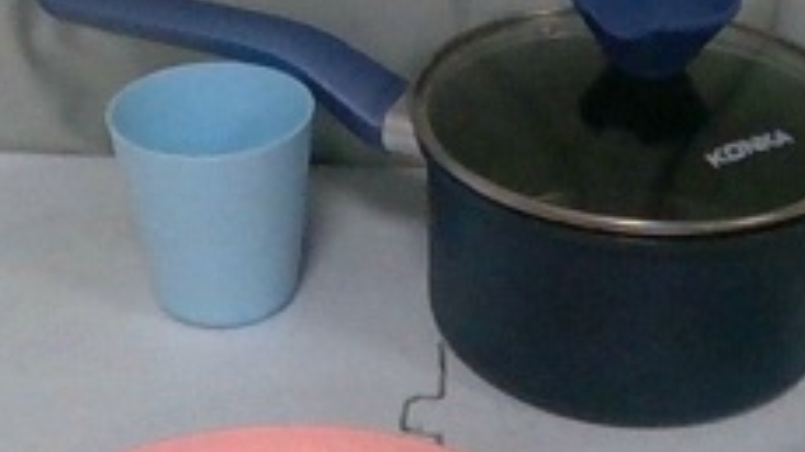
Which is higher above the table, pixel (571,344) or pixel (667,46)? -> pixel (667,46)
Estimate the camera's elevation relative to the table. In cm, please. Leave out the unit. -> 34.2
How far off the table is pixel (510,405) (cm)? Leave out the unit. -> 0.0
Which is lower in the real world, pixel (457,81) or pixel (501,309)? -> pixel (501,309)
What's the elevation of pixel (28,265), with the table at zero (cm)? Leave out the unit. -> 0.0
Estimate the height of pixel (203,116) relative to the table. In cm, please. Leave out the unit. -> 6.7
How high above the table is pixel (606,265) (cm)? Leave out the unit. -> 7.5
